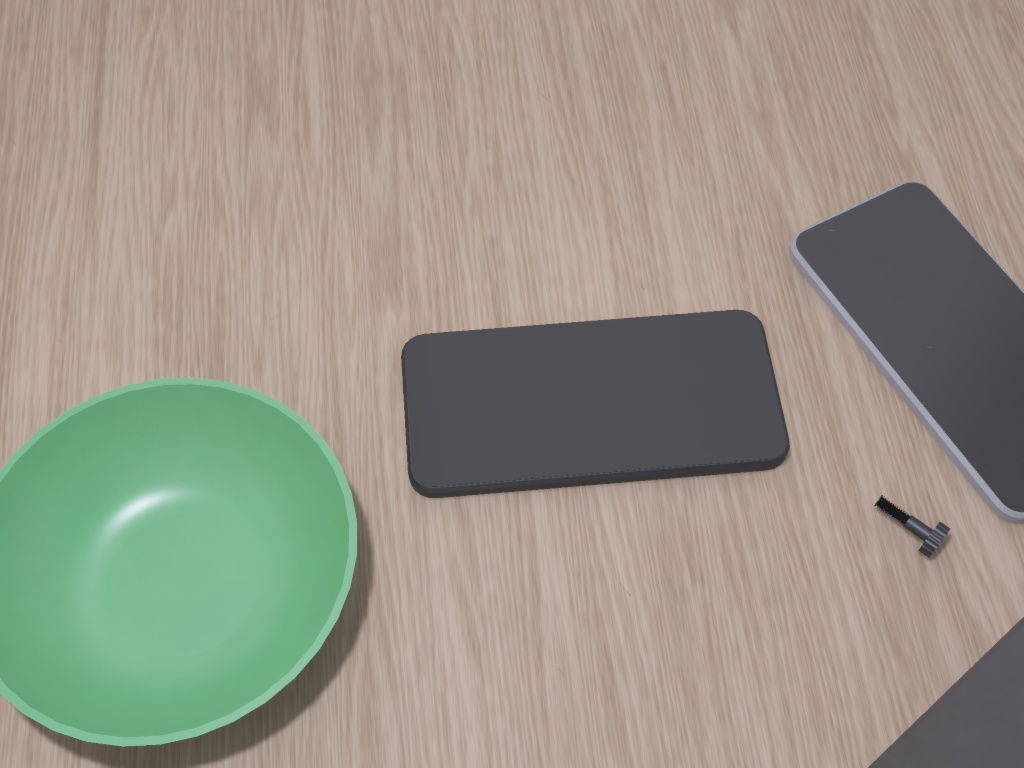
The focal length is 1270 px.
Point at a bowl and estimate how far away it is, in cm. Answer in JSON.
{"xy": [168, 560], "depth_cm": 50.0}
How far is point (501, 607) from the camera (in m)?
0.495
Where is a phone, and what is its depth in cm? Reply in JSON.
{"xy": [590, 403], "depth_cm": 53.1}
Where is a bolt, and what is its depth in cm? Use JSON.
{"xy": [915, 526], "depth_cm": 50.2}
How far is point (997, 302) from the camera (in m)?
0.557
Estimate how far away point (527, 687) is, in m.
0.480
